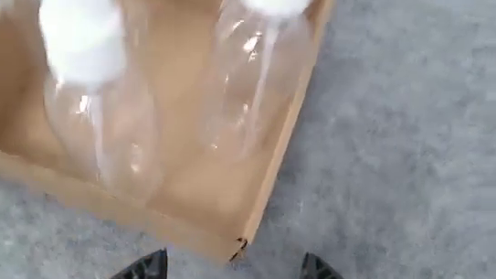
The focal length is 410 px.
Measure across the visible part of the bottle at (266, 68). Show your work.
Actual size ≈ 3.8 cm
Opposite edges: (211, 59), (299, 74)
Size in the image = √((299 - 211)² + (74 - 59)²) = 89 px
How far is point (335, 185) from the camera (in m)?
0.238
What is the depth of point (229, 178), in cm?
23.1
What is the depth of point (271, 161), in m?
0.179
